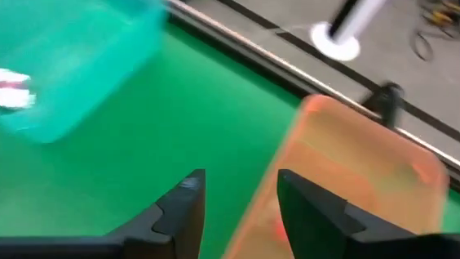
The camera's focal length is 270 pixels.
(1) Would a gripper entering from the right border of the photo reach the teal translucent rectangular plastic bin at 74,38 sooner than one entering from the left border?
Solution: no
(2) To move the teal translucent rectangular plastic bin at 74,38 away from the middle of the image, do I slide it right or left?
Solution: left
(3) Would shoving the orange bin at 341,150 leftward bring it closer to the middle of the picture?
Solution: yes
